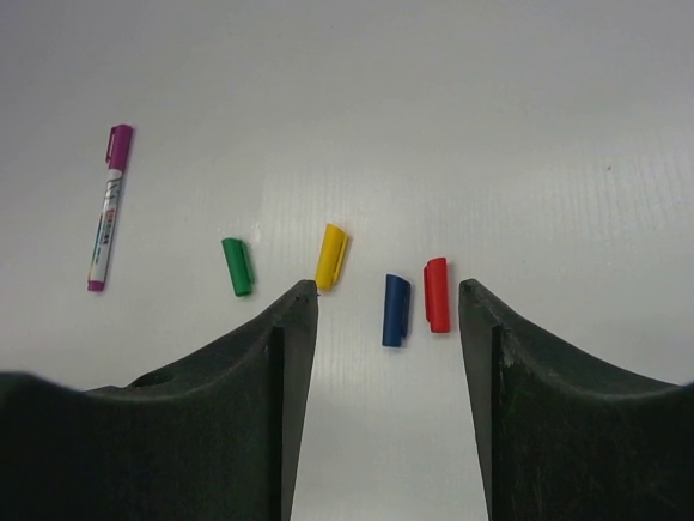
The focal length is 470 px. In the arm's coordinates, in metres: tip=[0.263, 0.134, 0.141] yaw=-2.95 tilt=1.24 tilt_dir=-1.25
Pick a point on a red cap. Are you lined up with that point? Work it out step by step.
Red cap: pixel (434, 274)
Going straight down, the gripper lands at: (468, 336)
Error right in the image ~ -0.015 m
Error up in the image ~ 0.033 m
Image right, in the arm's axes = (cos(yaw), sin(yaw)) = (cos(-2.95), sin(-2.95)) = (-0.982, -0.190)
Image up, in the arm's axes = (-sin(yaw), cos(yaw)) = (0.190, -0.982)
Move = error right * image right + error up * image up = -0.015 * (-0.982, -0.190) + 0.033 * (0.190, -0.982) = (0.021, -0.030) m
Target = tip + move = (0.263, 0.134) + (0.021, -0.030) = (0.284, 0.104) m
Length of the move = sqrt(0.021**2 + (-0.030)**2) = 0.037 m
Lined up (within 0.02 m)? 0.037 >= 0.02, so no
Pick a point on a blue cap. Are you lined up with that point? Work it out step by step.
Blue cap: pixel (397, 288)
Going straight down, the gripper lands at: (468, 336)
Error right in the image ~ -0.038 m
Error up in the image ~ 0.028 m
Image right, in the arm's axes = (cos(yaw), sin(yaw)) = (cos(-2.95), sin(-2.95)) = (-0.982, -0.190)
Image up, in the arm's axes = (-sin(yaw), cos(yaw)) = (0.190, -0.982)
Move = error right * image right + error up * image up = -0.038 * (-0.982, -0.190) + 0.028 * (0.190, -0.982) = (0.043, -0.020) m
Target = tip + move = (0.263, 0.134) + (0.043, -0.020) = (0.306, 0.114) m
Length of the move = sqrt(0.043**2 + (-0.020)**2) = 0.047 m
Lined up (within 0.02 m)? 0.047 >= 0.02, so no
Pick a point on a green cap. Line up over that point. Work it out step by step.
Green cap: pixel (235, 248)
Going straight down, the gripper lands at: (468, 336)
Error right in the image ~ -0.153 m
Error up in the image ~ 0.062 m
Image right, in the arm's axes = (cos(yaw), sin(yaw)) = (cos(-2.95), sin(-2.95)) = (-0.982, -0.190)
Image up, in the arm's axes = (-sin(yaw), cos(yaw)) = (0.190, -0.982)
Move = error right * image right + error up * image up = -0.153 * (-0.982, -0.190) + 0.062 * (0.190, -0.982) = (0.162, -0.032) m
Target = tip + move = (0.263, 0.134) + (0.162, -0.032) = (0.425, 0.102) m
Length of the move = sqrt(0.162**2 + (-0.032)**2) = 0.165 m
Lined up before moving (within 0.02 m)? 0.165 >= 0.02, so no
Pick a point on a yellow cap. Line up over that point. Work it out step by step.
Yellow cap: pixel (336, 238)
Going straight down, the gripper lands at: (468, 336)
Error right in the image ~ -0.078 m
Error up in the image ~ 0.062 m
Image right, in the arm's axes = (cos(yaw), sin(yaw)) = (cos(-2.95), sin(-2.95)) = (-0.982, -0.190)
Image up, in the arm's axes = (-sin(yaw), cos(yaw)) = (0.190, -0.982)
Move = error right * image right + error up * image up = -0.078 * (-0.982, -0.190) + 0.062 * (0.190, -0.982) = (0.088, -0.046) m
Target = tip + move = (0.263, 0.134) + (0.088, -0.046) = (0.351, 0.088) m
Length of the move = sqrt(0.088**2 + (-0.046)**2) = 0.099 m
Lined up before moving (within 0.02 m)? 0.099 >= 0.02, so no
